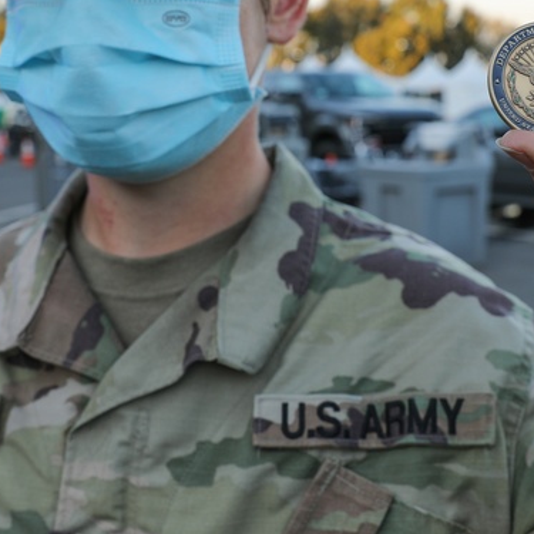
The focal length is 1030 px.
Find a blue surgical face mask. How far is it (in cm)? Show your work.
Pixel: (130, 66)
Endpoints: (2, 54), (258, 77)
Apparent size = √((258 − 2)² + (77 − 54)²) = 257 px
Physical size ≈ 14.4 cm
Depth = focal length × physical size ÷ apparent size = 1030 × 14.4 ÷ 257 = 57.7 cm
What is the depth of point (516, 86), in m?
0.447
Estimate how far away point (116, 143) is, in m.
0.565
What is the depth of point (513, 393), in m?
0.489
